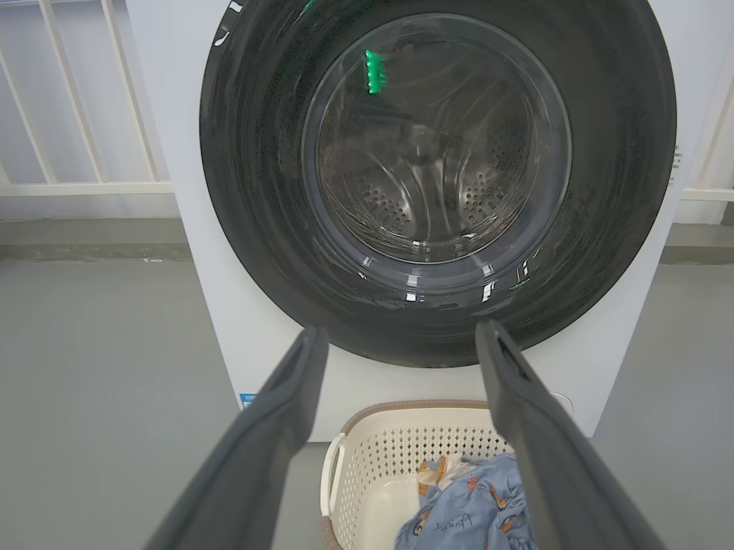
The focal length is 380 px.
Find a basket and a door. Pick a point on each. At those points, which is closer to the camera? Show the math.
Basket: at (382, 450), depth: about 56.6 cm
Door: at (436, 153), depth: about 44.9 cm
Comparison: 44.9 < 56.6
Closer to the camera: door
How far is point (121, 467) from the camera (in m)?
0.59
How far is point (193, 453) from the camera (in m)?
0.61
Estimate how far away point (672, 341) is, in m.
0.90
